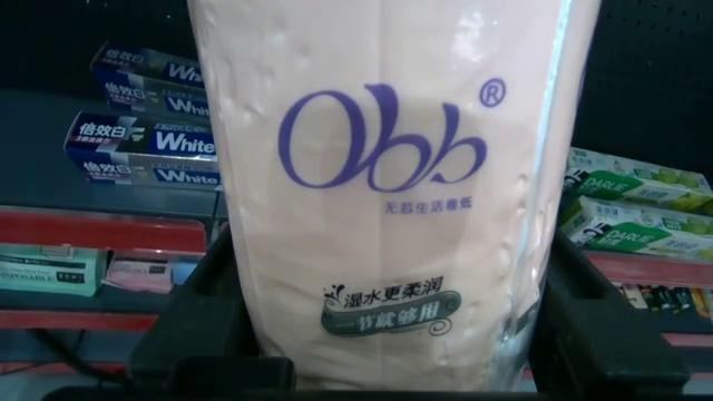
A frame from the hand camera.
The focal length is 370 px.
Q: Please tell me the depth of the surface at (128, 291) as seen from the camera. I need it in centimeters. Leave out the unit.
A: 69.4
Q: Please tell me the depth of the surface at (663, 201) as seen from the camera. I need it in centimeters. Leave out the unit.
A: 47.9
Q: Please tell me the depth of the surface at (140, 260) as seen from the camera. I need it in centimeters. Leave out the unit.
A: 67.7
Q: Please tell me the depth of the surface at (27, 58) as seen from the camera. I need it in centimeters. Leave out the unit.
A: 43.5
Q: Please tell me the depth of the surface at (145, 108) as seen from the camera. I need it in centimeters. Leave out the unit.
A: 42.0
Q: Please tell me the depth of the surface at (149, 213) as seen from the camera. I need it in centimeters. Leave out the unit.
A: 37.0
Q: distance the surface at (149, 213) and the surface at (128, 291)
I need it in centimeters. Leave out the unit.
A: 42.1
